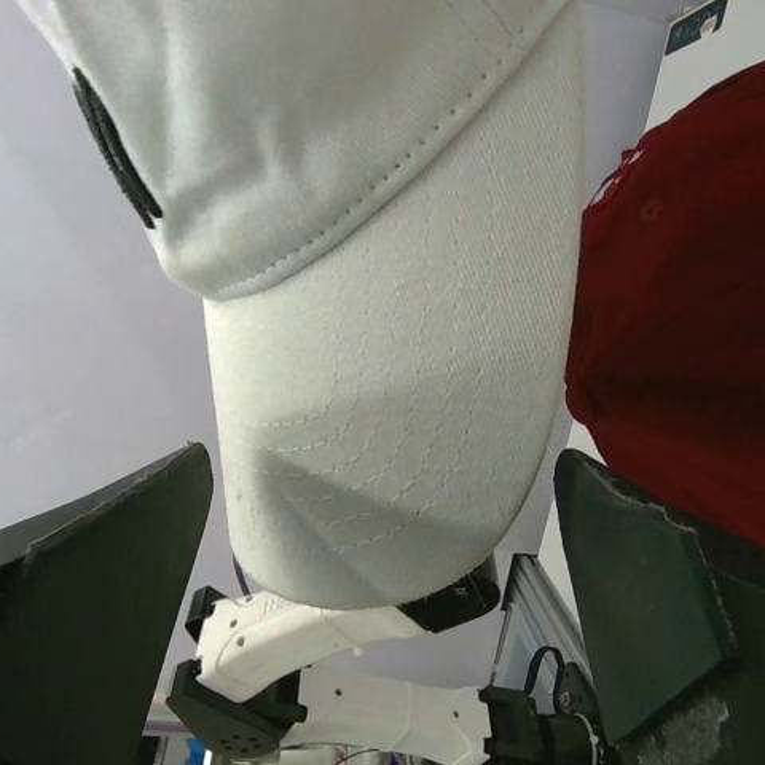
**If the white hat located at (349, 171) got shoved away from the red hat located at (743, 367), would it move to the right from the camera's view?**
no

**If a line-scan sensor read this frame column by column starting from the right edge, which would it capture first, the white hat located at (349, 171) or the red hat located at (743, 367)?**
the red hat

